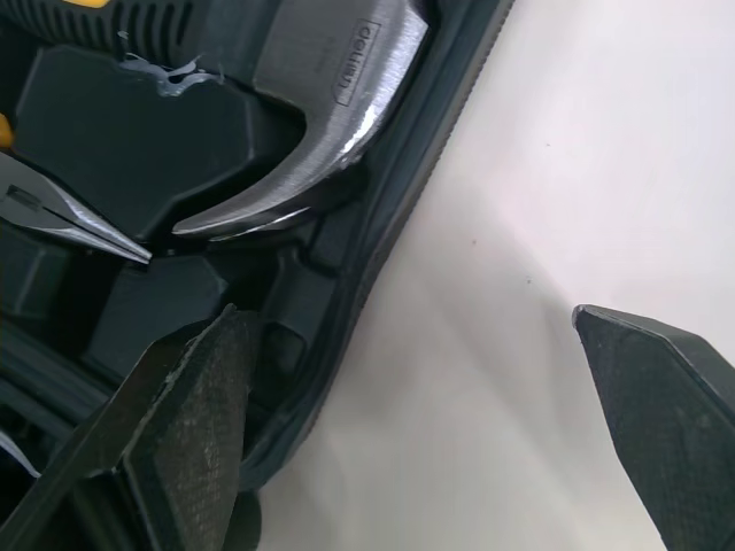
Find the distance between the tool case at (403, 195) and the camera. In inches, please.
I'd say 4.3in.
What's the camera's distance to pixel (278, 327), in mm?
117mm, roughly.
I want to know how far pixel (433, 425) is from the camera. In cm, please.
About 11.8cm.
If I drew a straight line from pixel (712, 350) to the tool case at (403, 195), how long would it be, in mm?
Around 68mm, point to point.
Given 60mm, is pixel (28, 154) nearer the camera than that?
No
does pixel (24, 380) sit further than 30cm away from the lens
No
